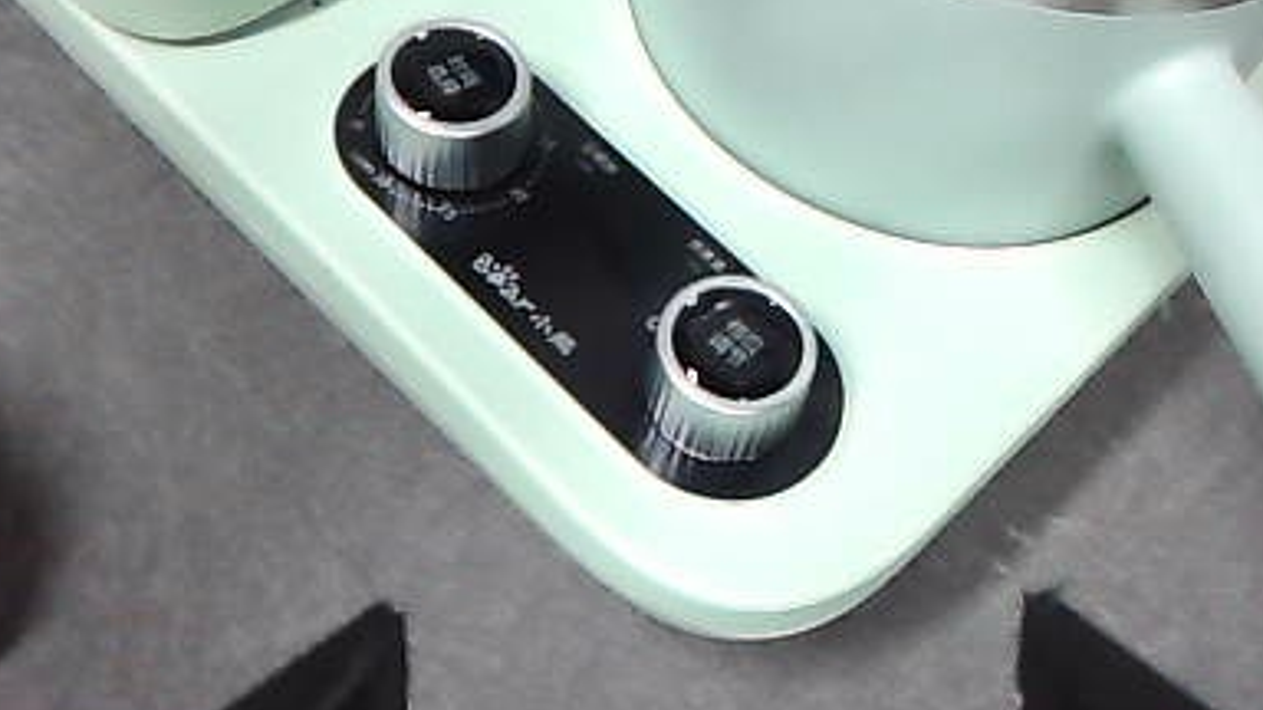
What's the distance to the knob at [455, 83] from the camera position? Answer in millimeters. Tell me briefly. From the lens, the knob at [455, 83] is about 316 millimetres away.
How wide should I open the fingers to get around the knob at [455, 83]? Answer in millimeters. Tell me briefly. Side to side, the width of the knob at [455, 83] is about 32 millimetres.
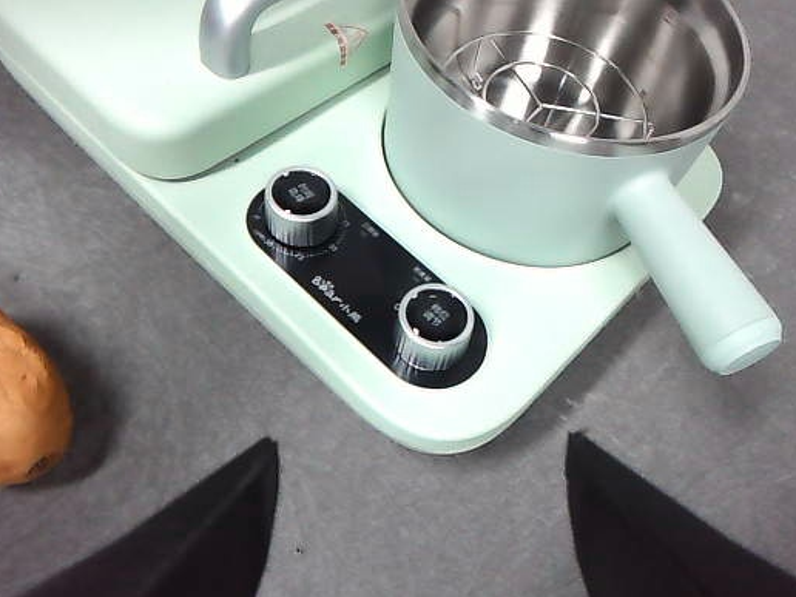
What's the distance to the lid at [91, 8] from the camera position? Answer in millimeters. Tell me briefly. From the lens, the lid at [91, 8] is about 343 millimetres away.
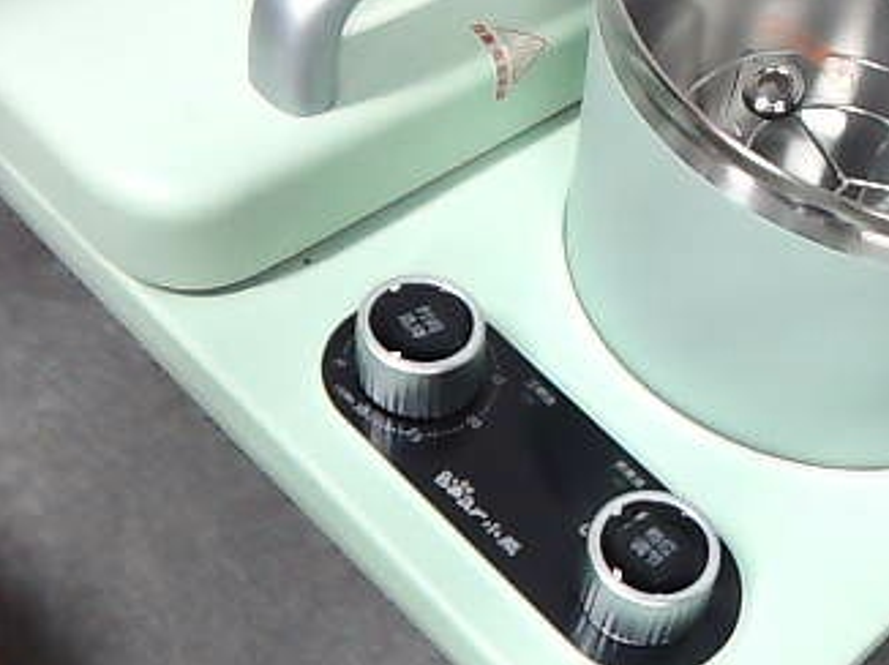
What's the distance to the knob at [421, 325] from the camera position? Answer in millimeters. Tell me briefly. From the lens, the knob at [421, 325] is about 316 millimetres away.
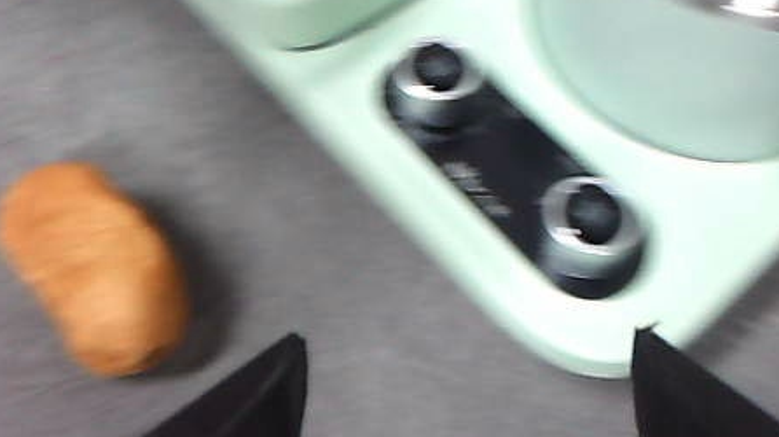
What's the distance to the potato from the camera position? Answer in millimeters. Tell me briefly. From the lens, the potato is about 291 millimetres away.
